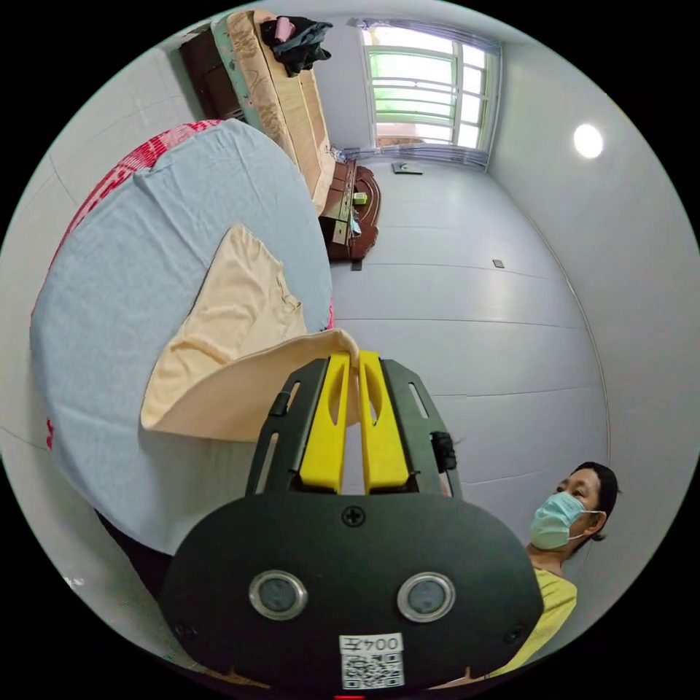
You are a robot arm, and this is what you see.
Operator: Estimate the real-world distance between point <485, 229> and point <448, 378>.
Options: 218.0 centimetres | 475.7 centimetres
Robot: 218.0 centimetres
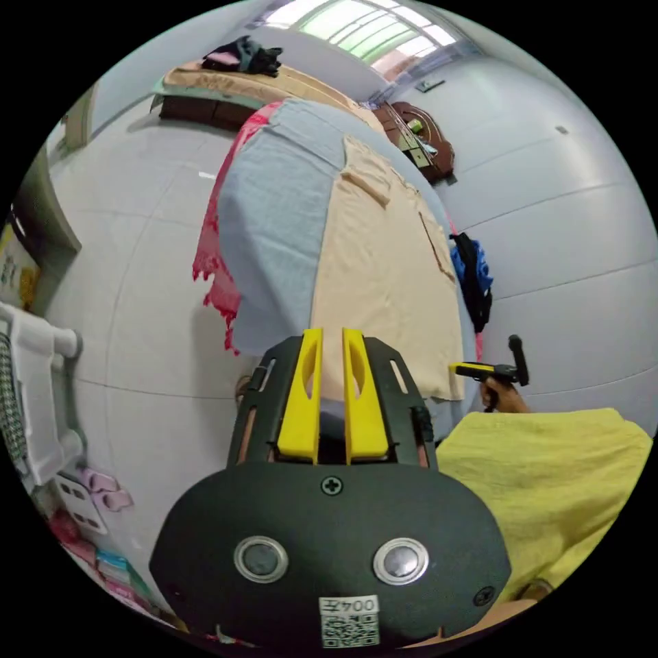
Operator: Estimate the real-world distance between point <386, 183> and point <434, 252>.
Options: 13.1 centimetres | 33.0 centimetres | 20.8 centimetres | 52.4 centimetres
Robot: 33.0 centimetres
